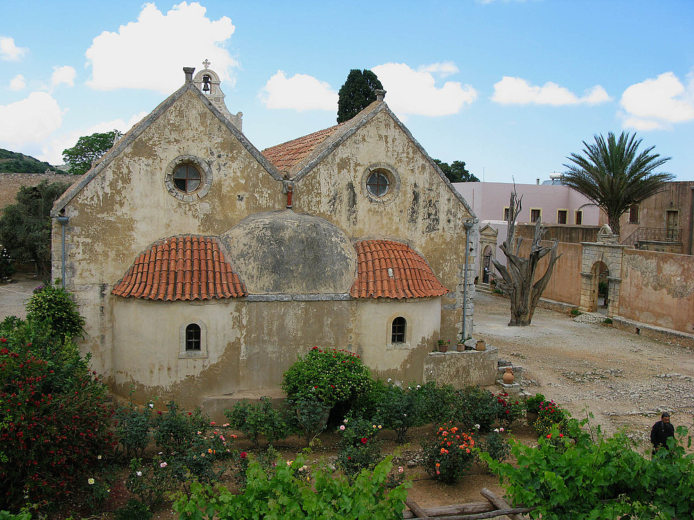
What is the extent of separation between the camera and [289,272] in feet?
46.1

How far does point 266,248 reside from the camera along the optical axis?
14078 mm

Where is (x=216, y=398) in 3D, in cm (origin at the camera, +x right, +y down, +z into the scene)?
(-319, 340, 1339)

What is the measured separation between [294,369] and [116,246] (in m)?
5.50

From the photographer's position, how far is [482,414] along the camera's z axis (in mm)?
12969

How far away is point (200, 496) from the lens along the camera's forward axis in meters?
7.39

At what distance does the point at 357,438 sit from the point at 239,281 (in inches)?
197

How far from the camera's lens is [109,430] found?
11094 mm

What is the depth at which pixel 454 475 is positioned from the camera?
1112 cm

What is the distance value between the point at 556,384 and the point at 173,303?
41.5 feet

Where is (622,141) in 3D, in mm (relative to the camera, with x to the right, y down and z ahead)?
(16353, -7056, 32344)

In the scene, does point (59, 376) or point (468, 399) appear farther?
point (468, 399)

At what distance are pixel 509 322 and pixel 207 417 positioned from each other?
1928 cm

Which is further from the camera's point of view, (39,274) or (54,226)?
(39,274)

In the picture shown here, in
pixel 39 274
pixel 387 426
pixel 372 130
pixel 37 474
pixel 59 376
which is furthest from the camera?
pixel 39 274

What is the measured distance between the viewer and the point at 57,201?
1320 cm

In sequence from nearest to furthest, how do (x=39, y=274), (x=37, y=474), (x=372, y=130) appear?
(x=37, y=474), (x=372, y=130), (x=39, y=274)

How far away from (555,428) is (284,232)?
26.0ft

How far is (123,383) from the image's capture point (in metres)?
13.7

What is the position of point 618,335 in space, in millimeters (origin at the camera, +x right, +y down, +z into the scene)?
(12914, 3621, 26000)

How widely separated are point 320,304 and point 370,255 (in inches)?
83.4

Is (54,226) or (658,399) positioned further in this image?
(658,399)

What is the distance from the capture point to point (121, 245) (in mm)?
13859
